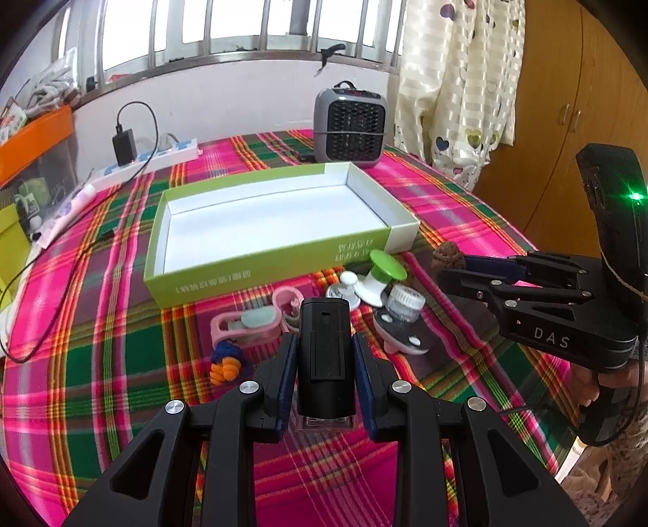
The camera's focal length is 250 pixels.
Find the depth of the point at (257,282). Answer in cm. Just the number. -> 19.2
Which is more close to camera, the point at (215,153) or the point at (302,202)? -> point at (302,202)
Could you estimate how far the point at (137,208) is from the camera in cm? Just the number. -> 26.7
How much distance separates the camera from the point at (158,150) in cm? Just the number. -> 36.7
